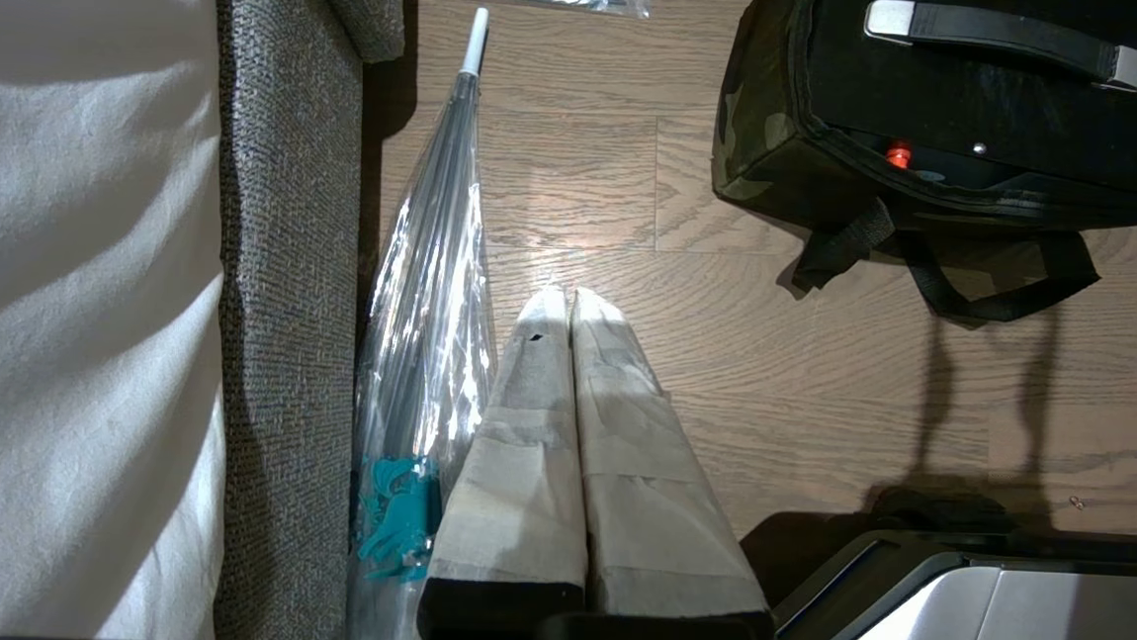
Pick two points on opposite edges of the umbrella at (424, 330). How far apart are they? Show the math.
Actual size ≈ 11.3 cm
Edge pixels: (369, 323), (491, 340)
Size in pixels = √((491 - 369)² + (340 - 323)²) = 123 px
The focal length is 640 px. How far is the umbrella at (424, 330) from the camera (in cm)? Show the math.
Distance from the camera = focal length · actual size / size in pixels = 640 · 11.3 / 123 = 58.8 cm
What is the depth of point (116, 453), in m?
0.206
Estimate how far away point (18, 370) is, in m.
0.174
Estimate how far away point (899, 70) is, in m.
0.463
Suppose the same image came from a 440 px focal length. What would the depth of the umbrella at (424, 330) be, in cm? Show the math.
Distance from the camera = focal length · actual size / size in pixels = 440 · 11.3 / 123 = 40.4 cm
